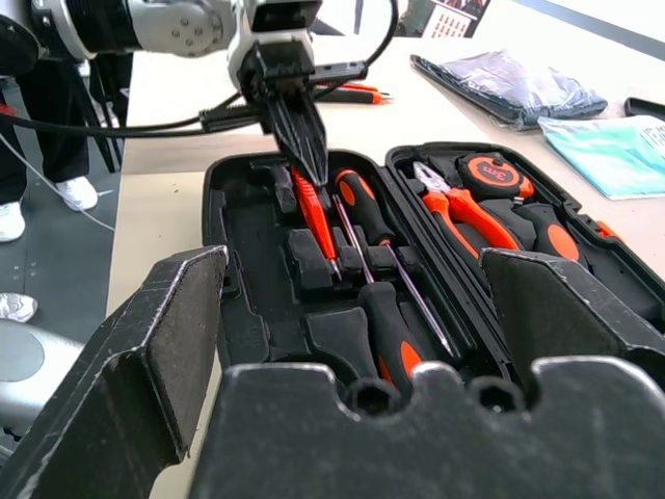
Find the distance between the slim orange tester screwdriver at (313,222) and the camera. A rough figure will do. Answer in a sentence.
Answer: The camera is 28 cm from the slim orange tester screwdriver at (313,222).
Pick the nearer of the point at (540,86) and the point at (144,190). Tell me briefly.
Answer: The point at (144,190), I think.
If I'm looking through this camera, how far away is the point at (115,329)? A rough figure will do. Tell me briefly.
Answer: Somewhere near 6 cm.
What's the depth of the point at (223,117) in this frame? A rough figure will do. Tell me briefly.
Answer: Somewhere near 29 cm.
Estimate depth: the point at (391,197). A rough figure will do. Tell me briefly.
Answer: Looks like 31 cm.
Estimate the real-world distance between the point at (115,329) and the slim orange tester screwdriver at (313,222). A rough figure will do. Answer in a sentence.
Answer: My estimate is 22 cm.
